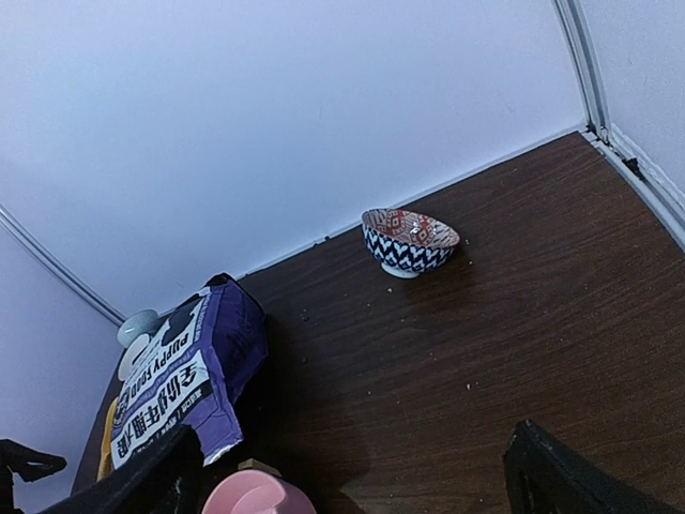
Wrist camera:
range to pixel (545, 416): 25 centimetres
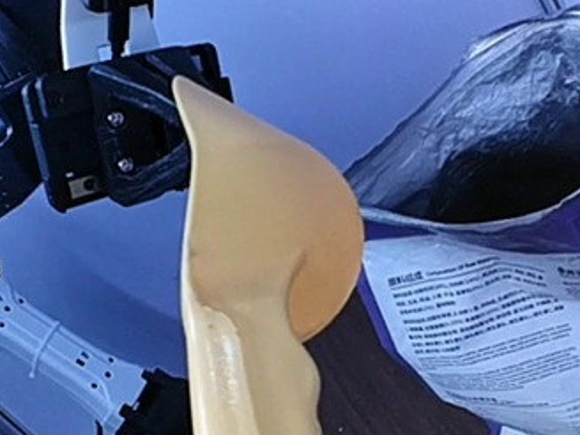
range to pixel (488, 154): 31 centimetres
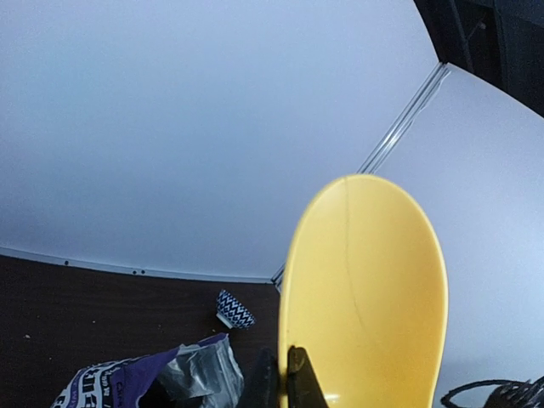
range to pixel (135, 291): 57 centimetres
